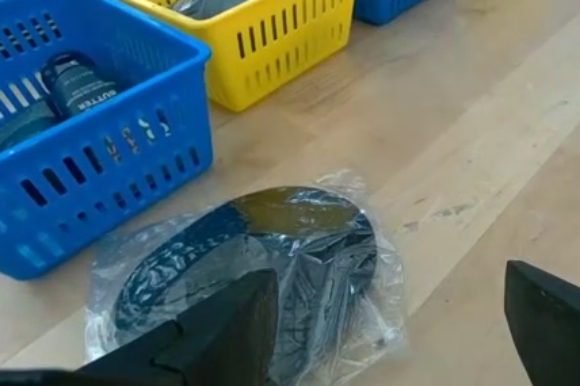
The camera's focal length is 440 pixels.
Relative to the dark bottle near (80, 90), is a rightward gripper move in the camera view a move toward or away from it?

Away from

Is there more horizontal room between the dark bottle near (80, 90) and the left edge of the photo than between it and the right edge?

No

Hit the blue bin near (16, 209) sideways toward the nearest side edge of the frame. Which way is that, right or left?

Left

